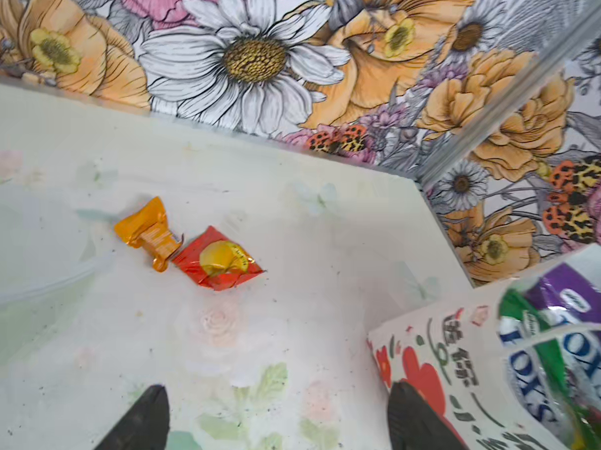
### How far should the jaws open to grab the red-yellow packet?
8.0 cm

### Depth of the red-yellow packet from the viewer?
41.2 cm

